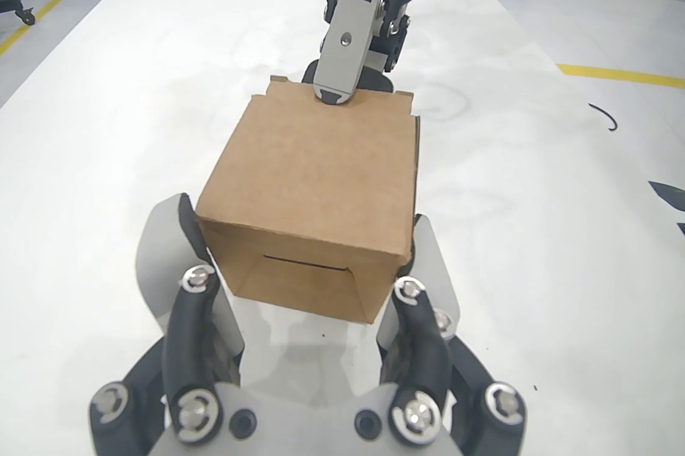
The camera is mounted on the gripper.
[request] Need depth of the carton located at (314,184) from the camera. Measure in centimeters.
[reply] 11.6 cm
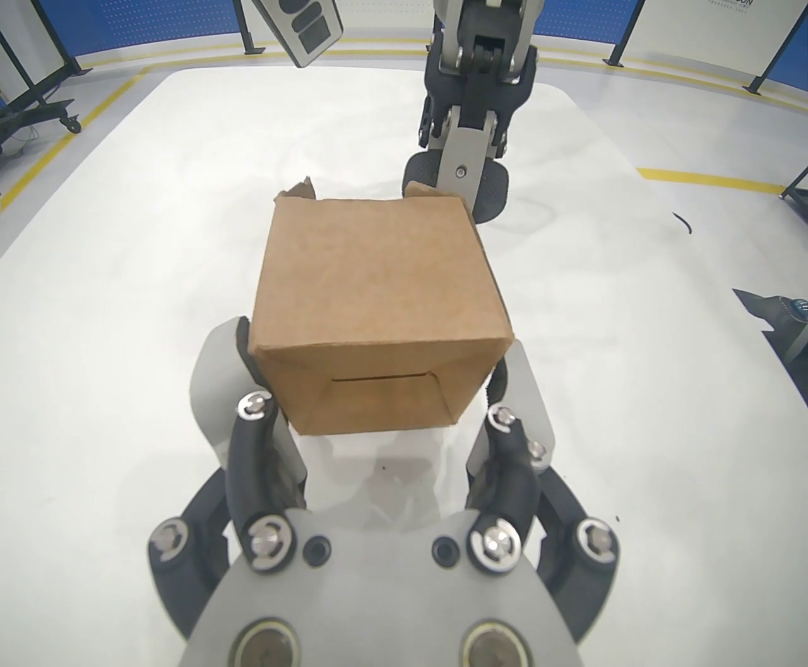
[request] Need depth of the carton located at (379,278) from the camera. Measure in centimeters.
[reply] 10.3 cm
